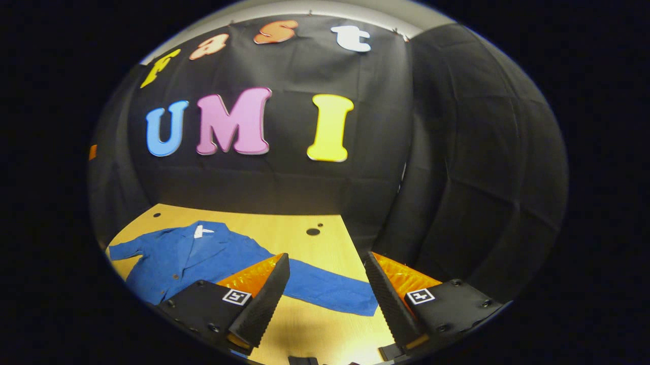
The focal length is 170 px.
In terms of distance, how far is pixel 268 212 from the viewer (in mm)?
727

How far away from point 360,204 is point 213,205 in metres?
0.749

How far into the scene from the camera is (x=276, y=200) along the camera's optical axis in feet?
2.332

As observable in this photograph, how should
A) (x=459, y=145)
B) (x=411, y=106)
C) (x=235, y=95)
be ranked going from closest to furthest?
(x=459, y=145)
(x=235, y=95)
(x=411, y=106)

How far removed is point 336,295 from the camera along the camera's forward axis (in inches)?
11.97

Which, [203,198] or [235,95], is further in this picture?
[203,198]

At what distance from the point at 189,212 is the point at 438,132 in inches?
50.66

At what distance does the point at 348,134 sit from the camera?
64.9 centimetres

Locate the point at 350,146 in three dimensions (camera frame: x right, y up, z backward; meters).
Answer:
(0.104, 0.191, -0.668)

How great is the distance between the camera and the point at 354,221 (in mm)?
804

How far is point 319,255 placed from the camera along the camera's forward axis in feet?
1.581

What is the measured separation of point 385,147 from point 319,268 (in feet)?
2.024

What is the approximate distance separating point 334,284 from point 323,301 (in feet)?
0.224

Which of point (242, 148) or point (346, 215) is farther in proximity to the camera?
point (346, 215)

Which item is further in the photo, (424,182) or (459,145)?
(424,182)

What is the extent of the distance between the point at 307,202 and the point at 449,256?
0.667m

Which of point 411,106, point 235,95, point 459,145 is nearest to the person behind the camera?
point 459,145

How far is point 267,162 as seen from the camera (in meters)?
0.644

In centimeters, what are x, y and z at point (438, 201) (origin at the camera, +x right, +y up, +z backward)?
(46.1, -6.9, -55.2)

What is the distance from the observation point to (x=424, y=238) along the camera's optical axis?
23.00 inches

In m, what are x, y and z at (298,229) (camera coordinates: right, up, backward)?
(-0.111, -0.200, -0.637)

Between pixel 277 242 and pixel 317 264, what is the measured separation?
18.6 centimetres

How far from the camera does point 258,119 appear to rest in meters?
0.573
